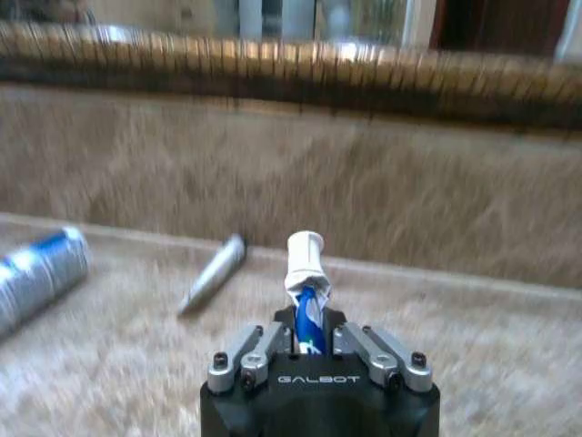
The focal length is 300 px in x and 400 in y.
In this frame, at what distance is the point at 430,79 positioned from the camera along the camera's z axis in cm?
27.7

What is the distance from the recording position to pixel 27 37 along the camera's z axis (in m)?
0.32

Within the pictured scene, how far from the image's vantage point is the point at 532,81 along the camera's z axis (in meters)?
0.27

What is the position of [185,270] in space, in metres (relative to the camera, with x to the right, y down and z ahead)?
(-0.116, 0.037, 0.319)

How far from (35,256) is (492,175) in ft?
1.38

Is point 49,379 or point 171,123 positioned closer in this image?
point 49,379

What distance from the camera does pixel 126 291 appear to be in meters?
0.29

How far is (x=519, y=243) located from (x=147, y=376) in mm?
361

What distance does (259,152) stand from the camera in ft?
1.04

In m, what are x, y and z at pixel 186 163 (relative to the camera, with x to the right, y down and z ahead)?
(-0.121, -0.052, 0.334)

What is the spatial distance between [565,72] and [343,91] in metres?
0.20

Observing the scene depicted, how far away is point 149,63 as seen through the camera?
0.31m

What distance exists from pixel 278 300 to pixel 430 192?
0.17 metres

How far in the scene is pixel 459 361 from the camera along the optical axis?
0.786 feet

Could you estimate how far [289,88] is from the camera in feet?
0.97

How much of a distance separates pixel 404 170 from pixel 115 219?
34.1cm

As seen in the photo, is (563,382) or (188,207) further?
(188,207)

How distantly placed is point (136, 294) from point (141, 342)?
5.9 cm

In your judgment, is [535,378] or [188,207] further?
[188,207]

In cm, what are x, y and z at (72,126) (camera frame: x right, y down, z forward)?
(-25.9, -8.6, 34.3)

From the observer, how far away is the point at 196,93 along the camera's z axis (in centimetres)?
31.2
